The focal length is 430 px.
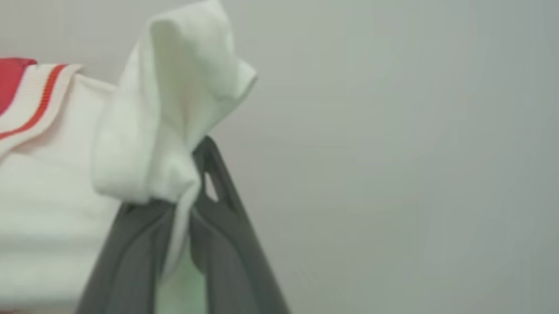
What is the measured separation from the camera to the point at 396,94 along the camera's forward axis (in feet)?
1.022

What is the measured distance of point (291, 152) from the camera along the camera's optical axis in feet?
1.038

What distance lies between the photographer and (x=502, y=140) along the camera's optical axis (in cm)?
33.2

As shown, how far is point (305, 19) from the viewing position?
0.947 feet

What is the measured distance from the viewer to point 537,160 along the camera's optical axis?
34.2 centimetres

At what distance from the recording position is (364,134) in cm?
31.7

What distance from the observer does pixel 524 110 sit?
329 mm

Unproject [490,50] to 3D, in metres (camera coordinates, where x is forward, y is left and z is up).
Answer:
(0.327, -0.144, 0.075)

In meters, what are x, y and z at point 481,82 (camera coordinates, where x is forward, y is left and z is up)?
(0.321, -0.134, 0.052)

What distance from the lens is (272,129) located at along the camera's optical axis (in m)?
0.310

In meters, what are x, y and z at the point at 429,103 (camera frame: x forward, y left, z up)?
(0.315, -0.099, 0.037)

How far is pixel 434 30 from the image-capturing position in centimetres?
31.2
